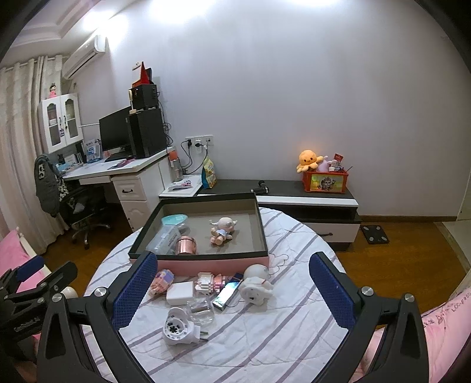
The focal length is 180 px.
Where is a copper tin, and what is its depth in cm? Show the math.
Position in the image: (185, 245)
Opposite edges: (175, 245), (196, 245)
Size in the image = 196 − 175 = 21 px
Physical size ≈ 4.3 cm
Depth = focal length × physical size ÷ size in the image = 180 × 4.3 ÷ 21 = 36.9 cm
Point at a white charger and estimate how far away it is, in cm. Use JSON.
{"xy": [179, 293], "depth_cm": 27.9}
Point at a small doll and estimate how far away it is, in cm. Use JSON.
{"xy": [221, 229], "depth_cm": 41.2}
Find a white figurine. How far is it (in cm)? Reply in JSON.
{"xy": [254, 284], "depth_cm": 25.9}
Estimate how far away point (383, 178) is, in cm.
121.5
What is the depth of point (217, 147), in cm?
145.6
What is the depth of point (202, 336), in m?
0.22
